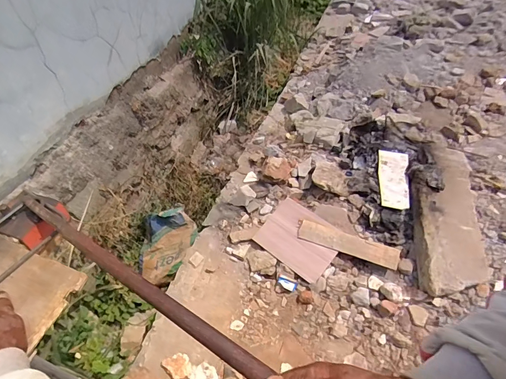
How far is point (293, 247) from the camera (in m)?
1.570
